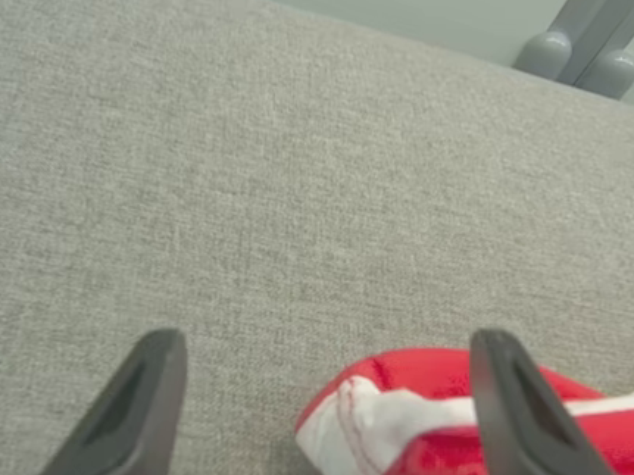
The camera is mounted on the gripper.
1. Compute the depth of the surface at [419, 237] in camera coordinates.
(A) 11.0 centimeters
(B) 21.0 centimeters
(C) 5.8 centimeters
(B) 21.0 centimeters
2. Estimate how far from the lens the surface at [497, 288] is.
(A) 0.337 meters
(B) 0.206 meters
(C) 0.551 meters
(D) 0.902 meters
(B) 0.206 meters
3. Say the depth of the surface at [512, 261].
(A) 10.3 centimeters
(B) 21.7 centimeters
(B) 21.7 centimeters
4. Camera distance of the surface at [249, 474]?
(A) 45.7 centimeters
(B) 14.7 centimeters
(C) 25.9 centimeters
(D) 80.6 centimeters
(B) 14.7 centimeters
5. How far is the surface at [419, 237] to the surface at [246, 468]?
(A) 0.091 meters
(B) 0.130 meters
(A) 0.091 meters
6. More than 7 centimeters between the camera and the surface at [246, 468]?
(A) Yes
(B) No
(A) Yes
